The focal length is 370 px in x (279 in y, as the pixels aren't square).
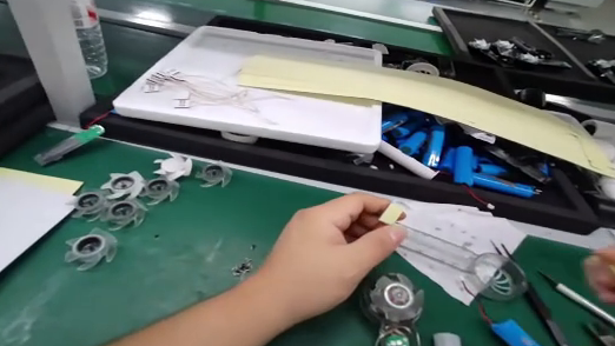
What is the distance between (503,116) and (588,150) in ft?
0.438

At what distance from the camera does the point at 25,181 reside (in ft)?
1.141

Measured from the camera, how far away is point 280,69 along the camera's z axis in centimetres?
43.2

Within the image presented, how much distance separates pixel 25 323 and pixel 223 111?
256 mm

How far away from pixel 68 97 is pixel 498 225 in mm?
472

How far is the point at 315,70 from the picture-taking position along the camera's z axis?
435 mm

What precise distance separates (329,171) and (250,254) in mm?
126

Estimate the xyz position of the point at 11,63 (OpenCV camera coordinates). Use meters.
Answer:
(-0.334, -0.161, 0.387)

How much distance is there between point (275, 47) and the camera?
1.559 feet

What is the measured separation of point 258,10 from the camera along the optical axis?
0.852 meters

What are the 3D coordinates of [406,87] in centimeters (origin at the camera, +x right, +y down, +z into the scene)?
(12.1, -13.9, 43.7)

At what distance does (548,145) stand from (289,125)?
1.033 feet

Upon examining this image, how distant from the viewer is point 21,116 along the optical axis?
36.4 centimetres

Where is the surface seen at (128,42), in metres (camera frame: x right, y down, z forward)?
(-0.383, -0.365, 0.721)

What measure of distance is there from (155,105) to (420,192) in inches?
11.84

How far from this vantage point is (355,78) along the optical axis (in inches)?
17.07

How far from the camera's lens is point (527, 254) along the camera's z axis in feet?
1.295

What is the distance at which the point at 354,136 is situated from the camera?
0.371 m
